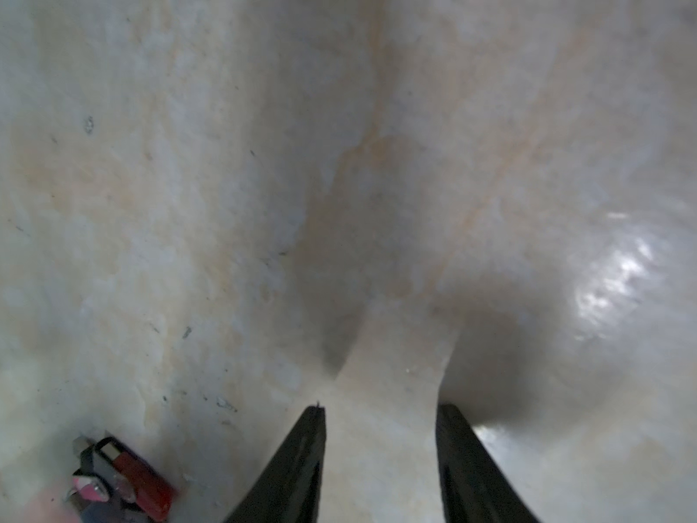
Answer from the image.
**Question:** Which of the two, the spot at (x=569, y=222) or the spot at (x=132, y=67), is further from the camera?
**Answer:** The spot at (x=132, y=67)

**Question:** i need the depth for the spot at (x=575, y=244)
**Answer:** Around 0.067 m

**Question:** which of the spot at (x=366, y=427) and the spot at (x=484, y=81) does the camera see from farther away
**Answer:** The spot at (x=366, y=427)

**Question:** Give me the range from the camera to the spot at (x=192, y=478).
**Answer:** Around 0.166 m

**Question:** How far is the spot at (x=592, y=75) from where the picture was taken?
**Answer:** Around 0.058 m

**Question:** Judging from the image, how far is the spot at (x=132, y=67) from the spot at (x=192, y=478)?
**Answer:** Around 0.183 m

